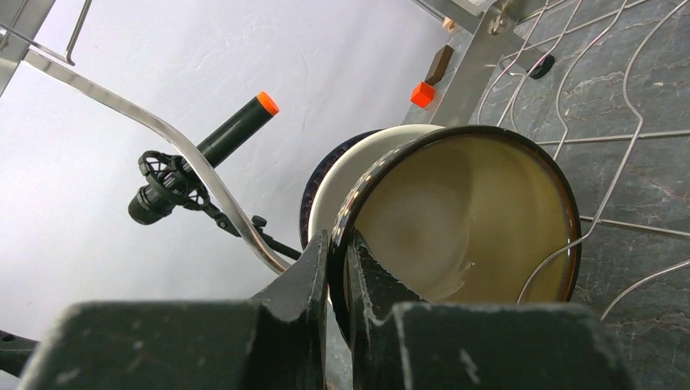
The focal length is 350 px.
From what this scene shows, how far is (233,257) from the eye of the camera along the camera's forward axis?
2.230 feet

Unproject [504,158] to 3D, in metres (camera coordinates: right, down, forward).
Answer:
(0.070, -0.016, 0.152)

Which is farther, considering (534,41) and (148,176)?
(148,176)

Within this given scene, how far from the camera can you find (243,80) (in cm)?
62.1

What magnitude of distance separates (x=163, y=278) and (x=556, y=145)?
66.9cm

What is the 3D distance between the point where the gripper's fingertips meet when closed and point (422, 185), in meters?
0.05

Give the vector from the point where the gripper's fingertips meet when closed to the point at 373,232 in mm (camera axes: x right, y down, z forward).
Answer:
(16, 0, 13)

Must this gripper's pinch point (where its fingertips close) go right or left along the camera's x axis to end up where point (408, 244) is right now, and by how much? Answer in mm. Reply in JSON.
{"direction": "right", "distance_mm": 33}

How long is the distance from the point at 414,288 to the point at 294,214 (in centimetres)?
53.0

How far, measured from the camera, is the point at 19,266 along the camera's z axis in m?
0.61

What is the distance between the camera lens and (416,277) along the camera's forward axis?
17.1 centimetres

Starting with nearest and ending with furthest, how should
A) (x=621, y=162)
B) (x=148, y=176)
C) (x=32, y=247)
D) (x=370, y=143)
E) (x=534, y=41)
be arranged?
(x=370, y=143), (x=621, y=162), (x=534, y=41), (x=148, y=176), (x=32, y=247)

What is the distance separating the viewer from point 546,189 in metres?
0.15

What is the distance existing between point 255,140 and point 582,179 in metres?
0.54

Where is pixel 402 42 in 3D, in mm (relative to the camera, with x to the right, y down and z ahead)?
(111, -289, 660)

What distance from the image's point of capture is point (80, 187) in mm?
603

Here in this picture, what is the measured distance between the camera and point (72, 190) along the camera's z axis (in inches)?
23.70

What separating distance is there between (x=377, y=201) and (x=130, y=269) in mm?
651

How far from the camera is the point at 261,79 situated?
627 millimetres

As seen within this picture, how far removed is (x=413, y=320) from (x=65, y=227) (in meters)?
0.76

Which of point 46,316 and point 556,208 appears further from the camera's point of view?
point 46,316

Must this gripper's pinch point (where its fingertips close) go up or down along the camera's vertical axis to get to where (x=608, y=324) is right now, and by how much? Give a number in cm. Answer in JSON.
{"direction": "down", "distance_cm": 4.6}

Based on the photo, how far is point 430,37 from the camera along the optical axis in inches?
26.25

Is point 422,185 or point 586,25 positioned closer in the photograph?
point 422,185

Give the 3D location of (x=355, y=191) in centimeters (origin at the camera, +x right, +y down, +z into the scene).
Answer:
(0.5, -0.2, 13.0)

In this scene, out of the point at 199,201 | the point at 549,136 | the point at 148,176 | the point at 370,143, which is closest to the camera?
the point at 370,143

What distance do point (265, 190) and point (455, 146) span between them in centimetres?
55.3
